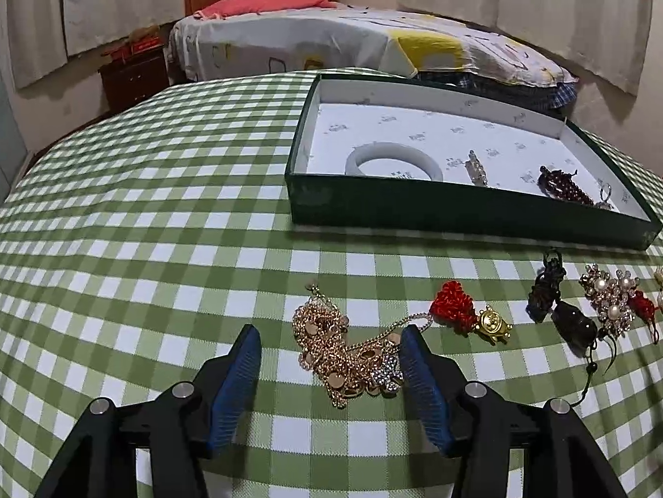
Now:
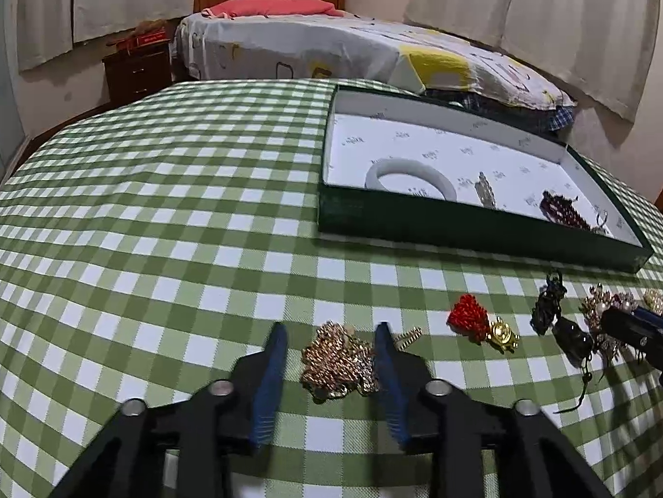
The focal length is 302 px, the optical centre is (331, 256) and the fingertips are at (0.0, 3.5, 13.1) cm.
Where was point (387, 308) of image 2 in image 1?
[363, 300]
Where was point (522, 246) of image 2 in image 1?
[516, 226]
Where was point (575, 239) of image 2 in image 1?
[576, 215]
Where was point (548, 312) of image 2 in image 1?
[546, 297]
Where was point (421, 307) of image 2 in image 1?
[400, 297]
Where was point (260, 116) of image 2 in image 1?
[245, 112]
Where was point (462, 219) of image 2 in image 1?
[449, 200]
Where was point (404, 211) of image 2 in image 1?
[384, 196]
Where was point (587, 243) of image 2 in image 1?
[590, 219]
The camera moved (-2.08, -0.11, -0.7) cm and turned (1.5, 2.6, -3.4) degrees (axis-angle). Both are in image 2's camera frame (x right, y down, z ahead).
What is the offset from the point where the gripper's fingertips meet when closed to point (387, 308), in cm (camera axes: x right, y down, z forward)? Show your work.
In image 1: (363, 300)
Lens distortion: small
Corrected for the turn = (363, 300) rotated by (-1.5, -2.6, 3.4) degrees = (346, 309)
Shift in x = 346 - 387 = -41 px
Pixels from centre = 346 - 331 = 15 px
Depth = (focal length * move right - pixels from centre * move ahead) / shift = (302 * (-2.08) - 15 * (-0.7)) / (-41) = (-628.16 - (-10.5)) / (-41) = -617.66 / (-41) = 15.1 cm
Right of the camera = (x - centre x) * depth / focal length = (387 - 331) * 15.1 / 302 = 2.8 cm
Down from the camera = (y - centre y) * depth / focal length = (308 - 256) * 15.1 / 302 = 2.6 cm
From the fingertips = (right, down, depth) - fingertips = (2.8, 2.6, 15.1) - (0.0, 3.5, 13.1) = (2.8, -0.9, 2.0) cm
Between the fingers? no
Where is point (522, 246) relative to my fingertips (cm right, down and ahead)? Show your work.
In image 1: (516, 226)
Lens distortion: too large to triangulate
Depth: about 17.6 cm
Right of the camera: about 13.0 cm
Down from the camera: about -0.7 cm
From the fingertips = (right, down, depth) - fingertips = (13.0, -0.7, 17.6) - (0.0, 3.5, 13.1) = (13.0, -4.2, 4.5) cm
Between the fingers? no
